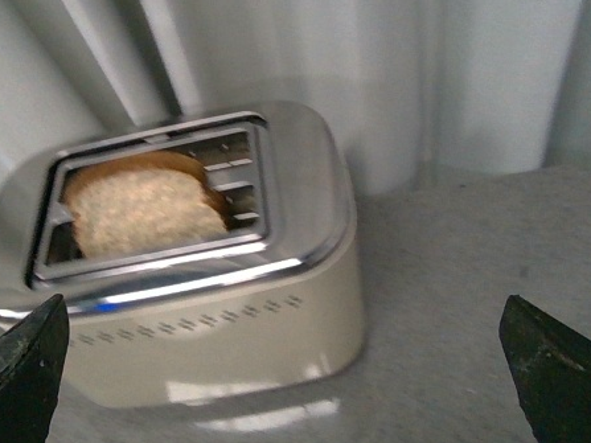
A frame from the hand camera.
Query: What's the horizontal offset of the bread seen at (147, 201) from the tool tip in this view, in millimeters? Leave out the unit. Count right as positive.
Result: -60
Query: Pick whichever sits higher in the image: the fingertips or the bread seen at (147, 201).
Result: the bread seen at (147, 201)
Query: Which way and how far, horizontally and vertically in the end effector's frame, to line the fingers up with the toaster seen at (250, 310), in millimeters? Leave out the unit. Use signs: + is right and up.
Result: (4, -151)
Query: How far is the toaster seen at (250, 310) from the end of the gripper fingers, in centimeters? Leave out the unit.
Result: 22.2
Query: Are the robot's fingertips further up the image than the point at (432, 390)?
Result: yes
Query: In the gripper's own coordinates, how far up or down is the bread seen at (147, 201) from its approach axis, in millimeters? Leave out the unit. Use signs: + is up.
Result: -100
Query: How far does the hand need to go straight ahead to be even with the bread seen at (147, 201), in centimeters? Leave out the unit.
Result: 20.4
